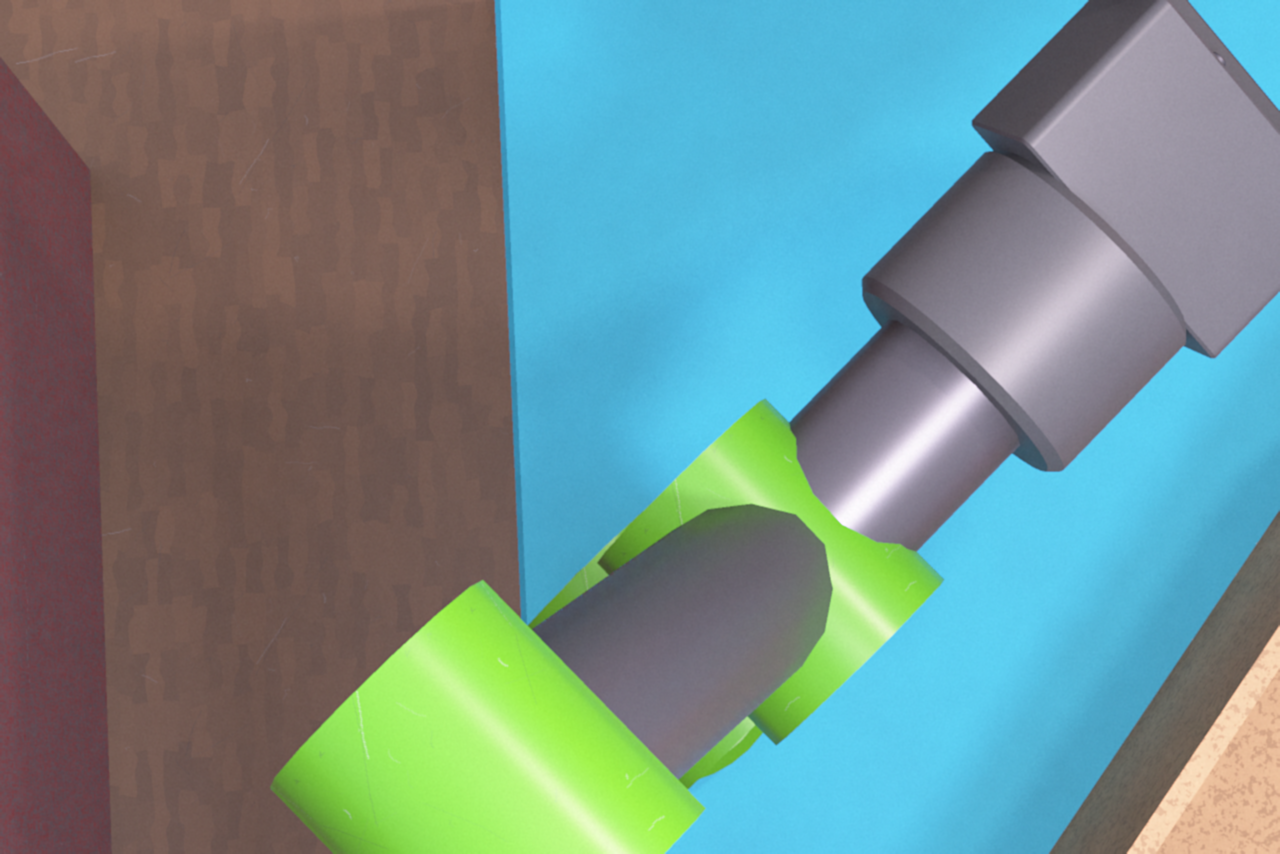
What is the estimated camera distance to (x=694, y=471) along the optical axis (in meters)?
0.94

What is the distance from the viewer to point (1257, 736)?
1.25 m

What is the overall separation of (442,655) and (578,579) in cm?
31.8

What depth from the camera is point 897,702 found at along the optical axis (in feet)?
4.10

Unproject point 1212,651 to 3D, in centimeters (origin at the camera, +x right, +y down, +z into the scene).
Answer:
(18.5, 7.2, 118.5)

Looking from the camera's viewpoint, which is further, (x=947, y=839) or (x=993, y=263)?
(x=947, y=839)

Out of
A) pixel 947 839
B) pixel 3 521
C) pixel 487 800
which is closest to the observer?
pixel 487 800

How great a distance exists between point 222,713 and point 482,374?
0.24m

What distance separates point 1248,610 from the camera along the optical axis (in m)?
1.17

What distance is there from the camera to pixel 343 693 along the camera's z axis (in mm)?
2029

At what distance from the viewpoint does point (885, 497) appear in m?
0.95

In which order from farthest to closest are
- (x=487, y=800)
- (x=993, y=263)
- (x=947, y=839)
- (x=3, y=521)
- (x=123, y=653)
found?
(x=123, y=653), (x=3, y=521), (x=947, y=839), (x=993, y=263), (x=487, y=800)

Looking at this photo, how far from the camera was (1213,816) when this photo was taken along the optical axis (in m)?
1.24

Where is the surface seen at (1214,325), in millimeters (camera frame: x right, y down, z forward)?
(152, -27, 972)

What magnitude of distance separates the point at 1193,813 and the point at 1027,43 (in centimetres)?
27.1

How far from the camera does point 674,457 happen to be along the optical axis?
1.26 m

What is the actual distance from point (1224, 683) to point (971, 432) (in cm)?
20.0

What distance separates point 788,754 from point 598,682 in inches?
18.15

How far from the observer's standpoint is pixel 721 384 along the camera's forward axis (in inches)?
49.56

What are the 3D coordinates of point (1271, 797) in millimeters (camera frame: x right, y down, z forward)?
(214, 126, 1244)

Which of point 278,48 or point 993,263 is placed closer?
point 993,263

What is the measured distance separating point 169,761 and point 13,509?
339 mm

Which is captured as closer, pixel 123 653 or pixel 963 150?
pixel 963 150
